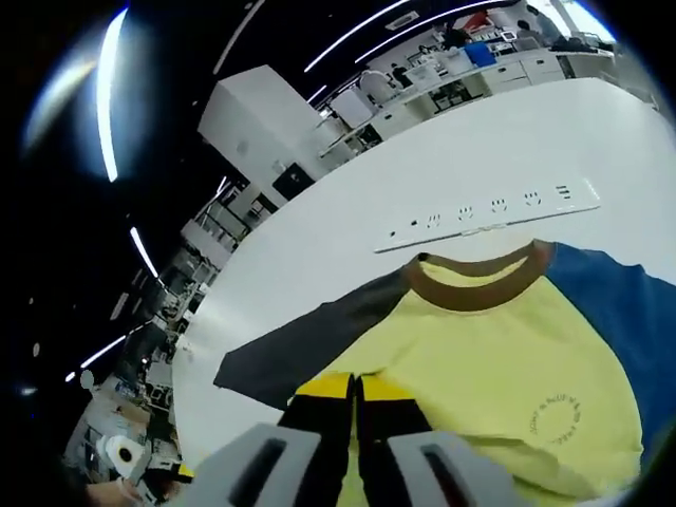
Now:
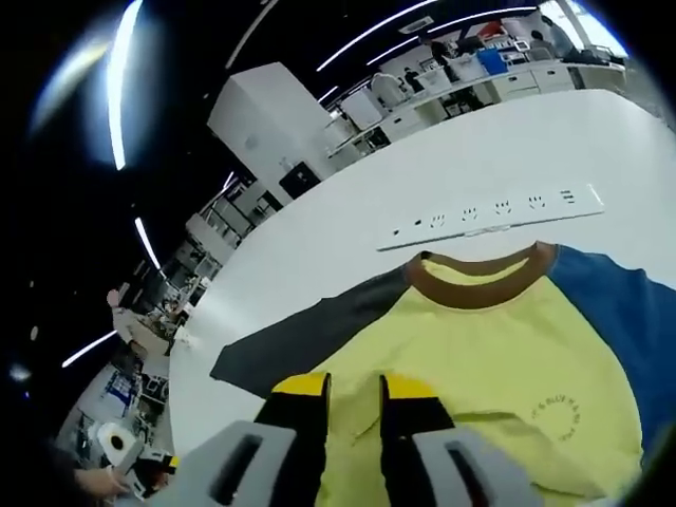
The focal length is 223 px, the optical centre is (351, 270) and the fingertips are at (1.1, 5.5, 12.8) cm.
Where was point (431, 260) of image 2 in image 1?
[429, 262]
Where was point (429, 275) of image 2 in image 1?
[427, 277]
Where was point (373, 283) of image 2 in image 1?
[372, 287]
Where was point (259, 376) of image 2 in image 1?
[262, 383]
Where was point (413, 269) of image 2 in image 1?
[411, 272]
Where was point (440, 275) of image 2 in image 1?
[439, 277]
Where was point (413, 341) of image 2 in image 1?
[413, 346]
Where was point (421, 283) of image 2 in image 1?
[420, 286]
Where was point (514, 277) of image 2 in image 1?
[513, 277]
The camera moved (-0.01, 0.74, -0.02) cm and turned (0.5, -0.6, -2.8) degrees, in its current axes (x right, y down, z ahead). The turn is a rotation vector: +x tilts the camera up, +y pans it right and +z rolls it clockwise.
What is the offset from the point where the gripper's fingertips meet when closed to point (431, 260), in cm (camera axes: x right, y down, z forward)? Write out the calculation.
In image 1: (429, 262)
Lens distortion: small
With the camera's turn undone = (429, 262) rotated by (-0.5, 0.6, 2.8) degrees = (432, 268)
Shift in y = 268 - 260 = 8 px, too small to triangulate
Estimated depth: about 21.0 cm
Right of the camera: about 7.9 cm
Down from the camera: about -1.0 cm
From the fingertips = (right, down, depth) - fingertips = (7.9, -1.0, 21.0) - (1.1, 5.5, 12.8) = (6.8, -6.5, 8.2) cm
Would closing now pinch that exact spot? no
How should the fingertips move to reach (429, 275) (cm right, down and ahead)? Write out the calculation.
In image 1: (427, 277)
Lens distortion: small
With the camera's turn undone = (427, 277) rotated by (-0.5, 0.6, 2.8) degrees = (429, 283)
Shift in y = 283 - 275 = 8 px, too small to triangulate
Estimated depth: about 18.8 cm
Right of the camera: about 6.9 cm
Down from the camera: about 0.4 cm
From the fingertips = (right, down, depth) - fingertips = (6.9, 0.4, 18.8) - (1.1, 5.5, 12.8) = (5.8, -5.1, 6.0) cm
Would closing now pinch that exact spot? no
